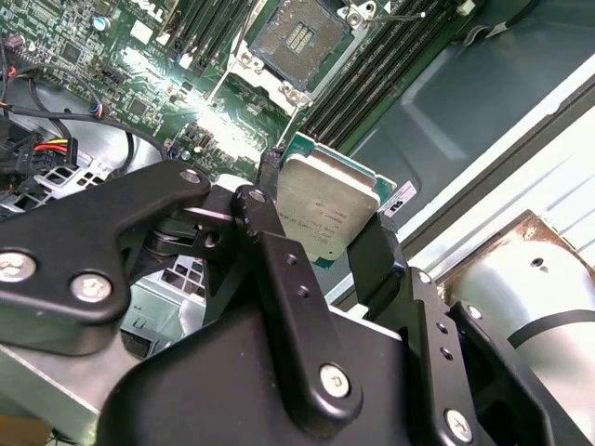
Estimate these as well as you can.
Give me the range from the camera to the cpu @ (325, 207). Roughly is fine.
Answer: 15 cm
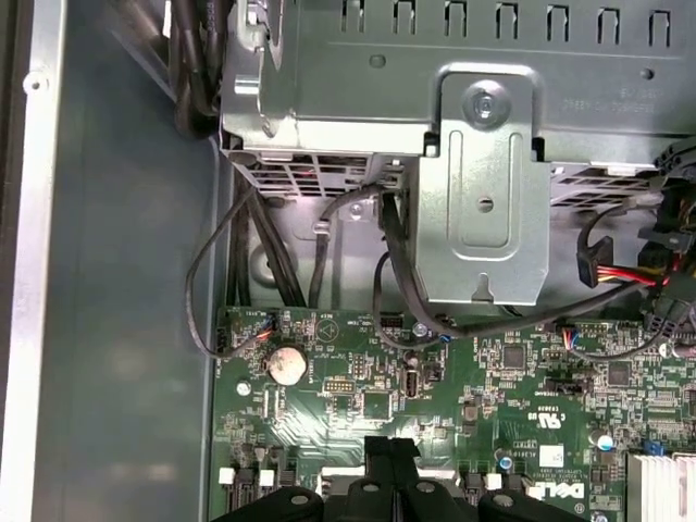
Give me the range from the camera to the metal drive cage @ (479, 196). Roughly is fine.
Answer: 15 cm
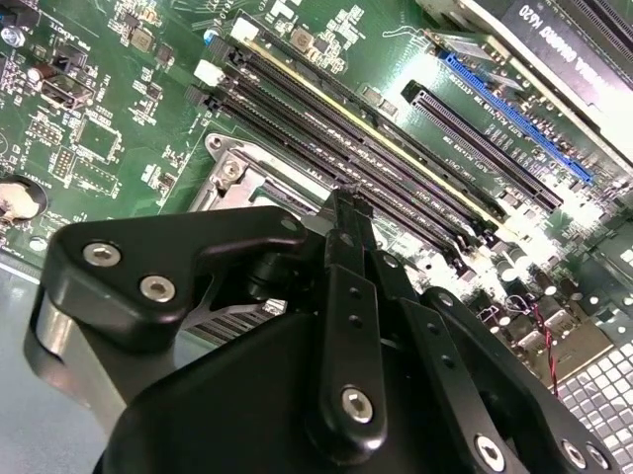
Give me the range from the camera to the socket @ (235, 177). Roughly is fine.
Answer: 18 cm
